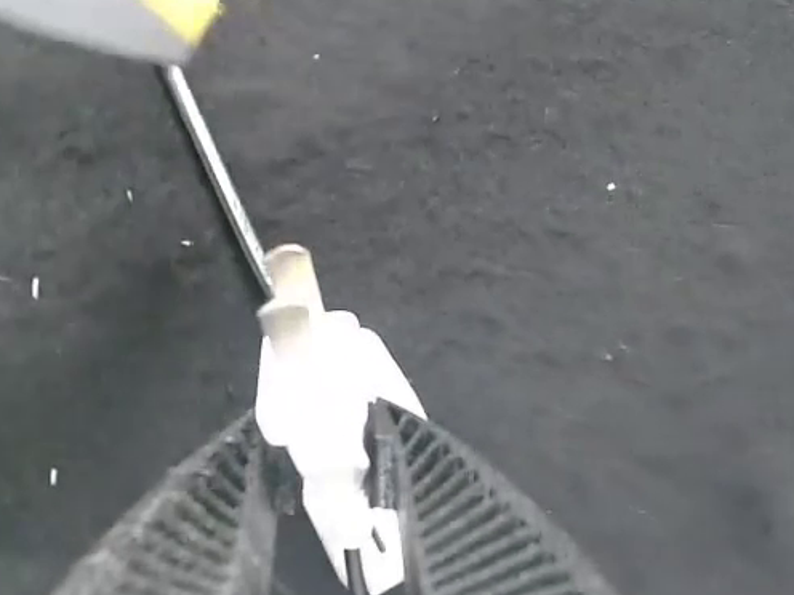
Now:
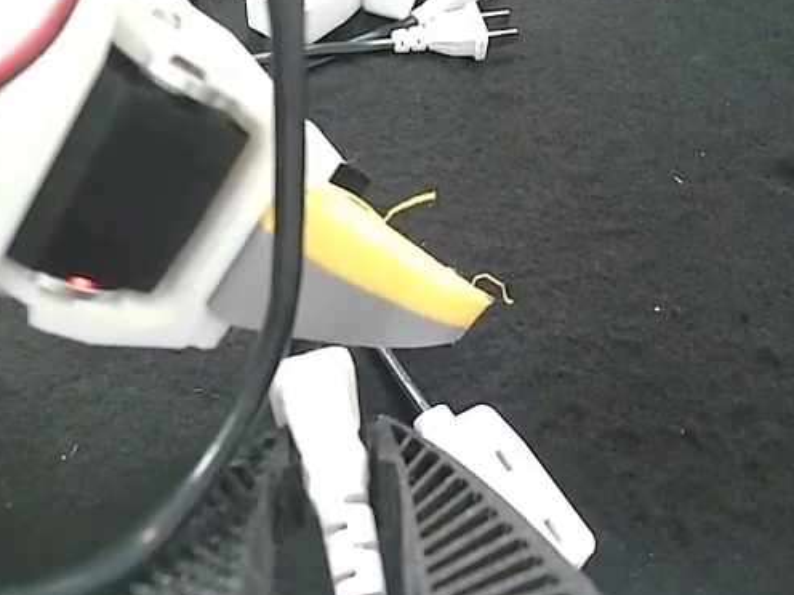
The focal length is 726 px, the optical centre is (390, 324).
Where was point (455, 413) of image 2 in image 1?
[326, 310]
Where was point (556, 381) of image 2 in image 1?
[464, 278]
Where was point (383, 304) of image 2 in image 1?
moved
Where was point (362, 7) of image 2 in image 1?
out of view
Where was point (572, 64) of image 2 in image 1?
out of view
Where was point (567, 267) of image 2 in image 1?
[512, 113]
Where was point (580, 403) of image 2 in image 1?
[488, 312]
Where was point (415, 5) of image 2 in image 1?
out of view
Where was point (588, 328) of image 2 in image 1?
[520, 208]
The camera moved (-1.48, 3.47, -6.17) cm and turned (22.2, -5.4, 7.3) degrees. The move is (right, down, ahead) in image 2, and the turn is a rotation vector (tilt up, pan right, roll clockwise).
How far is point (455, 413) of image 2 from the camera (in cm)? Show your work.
Match in image 1: (326, 310)
Lens distortion: small
Without the rotation = (326, 310) rotated by (-22.2, 5.4, -7.3) degrees = (411, 608)
Shift in y = 608 - 413 = 195 px
Pixels from centre = 608 - 324 = 284 px
Depth = (focal length * move down - pixels from centre * move ahead) / shift = (726 * 3.47 - 284 * (-6.17)) / 195 = (2519.22 - (-1752.28)) / 195 = 4271.5 / 195 = 21.9 cm
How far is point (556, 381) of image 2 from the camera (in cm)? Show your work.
Match in image 1: (464, 278)
Lens distortion: small
Without the rotation = (464, 278) rotated by (-22.2, 5.4, -7.3) degrees = (552, 554)
Shift in y = 554 - 381 = 173 px
Pixels from centre = 554 - 324 = 230 px
Depth = (focal length * move down - pixels from centre * move ahead) / shift = (726 * 3.47 - 230 * (-6.17)) / 173 = (2519.22 - (-1419.1)) / 173 = 3938.32 / 173 = 22.8 cm
